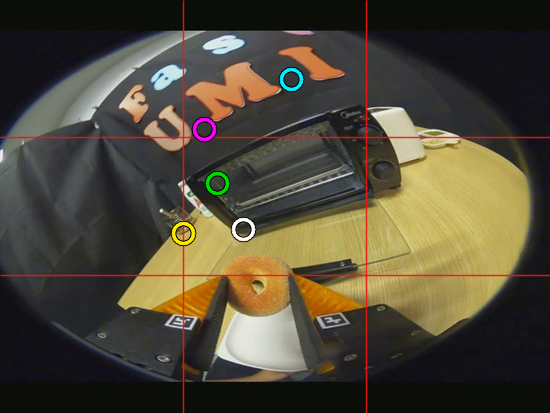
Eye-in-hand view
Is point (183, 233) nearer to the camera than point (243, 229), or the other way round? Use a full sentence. Between point (243, 229) and point (183, 233), the one that comes first in depth is point (243, 229).
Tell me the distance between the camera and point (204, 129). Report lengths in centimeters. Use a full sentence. Point (204, 129) lies at roughly 85.4 cm from the camera.
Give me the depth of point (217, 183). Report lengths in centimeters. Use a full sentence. The depth of point (217, 183) is 36.6 cm.
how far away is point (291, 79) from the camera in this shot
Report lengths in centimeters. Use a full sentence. The image puts point (291, 79) at a depth of 64.5 cm.
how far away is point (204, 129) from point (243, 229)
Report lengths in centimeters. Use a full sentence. The straight-line distance between point (243, 229) and point (204, 129) is 76.5 cm.
